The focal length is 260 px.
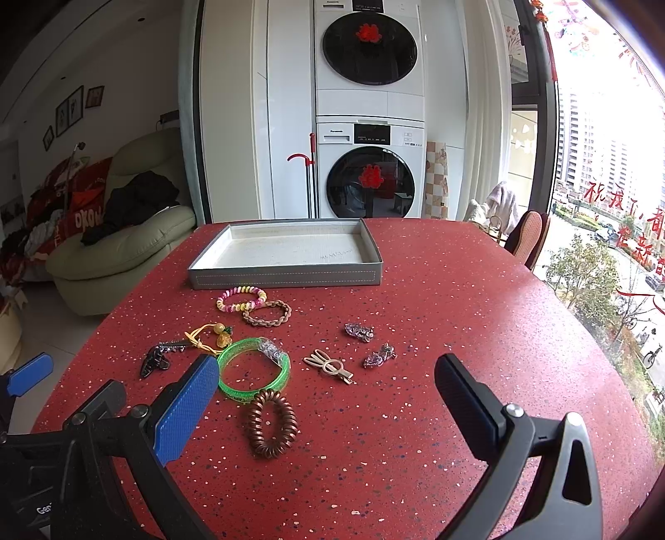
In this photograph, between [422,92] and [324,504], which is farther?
[422,92]

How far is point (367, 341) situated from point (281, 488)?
172mm

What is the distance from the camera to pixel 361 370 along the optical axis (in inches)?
9.29

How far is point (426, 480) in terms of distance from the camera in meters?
0.136

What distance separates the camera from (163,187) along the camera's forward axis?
3.772ft

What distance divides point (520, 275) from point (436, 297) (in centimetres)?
21.6

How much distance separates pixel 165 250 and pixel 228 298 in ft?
2.622

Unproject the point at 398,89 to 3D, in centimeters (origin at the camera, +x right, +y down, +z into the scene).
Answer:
(38.2, -101.5, 101.4)

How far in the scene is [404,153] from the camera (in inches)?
47.70

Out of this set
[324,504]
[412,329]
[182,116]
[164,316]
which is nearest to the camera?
[324,504]

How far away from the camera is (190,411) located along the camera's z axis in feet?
0.254

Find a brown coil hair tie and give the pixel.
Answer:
(272, 424)

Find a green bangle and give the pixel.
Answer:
[254,370]

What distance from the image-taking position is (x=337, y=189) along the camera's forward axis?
4.388 feet

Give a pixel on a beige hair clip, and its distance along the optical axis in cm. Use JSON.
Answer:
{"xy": [328, 366], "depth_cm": 23.6}

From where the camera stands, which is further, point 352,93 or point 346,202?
point 346,202

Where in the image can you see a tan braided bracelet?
(267,312)

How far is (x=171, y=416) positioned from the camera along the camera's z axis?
65 millimetres

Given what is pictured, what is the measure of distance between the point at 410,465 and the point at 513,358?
177mm

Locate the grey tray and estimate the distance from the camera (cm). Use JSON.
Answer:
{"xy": [287, 277], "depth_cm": 35.5}

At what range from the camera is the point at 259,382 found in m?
0.225

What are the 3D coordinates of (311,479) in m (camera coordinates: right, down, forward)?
(-0.010, 0.141, 0.145)

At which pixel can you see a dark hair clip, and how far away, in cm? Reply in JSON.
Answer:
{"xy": [156, 359], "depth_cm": 22.2}
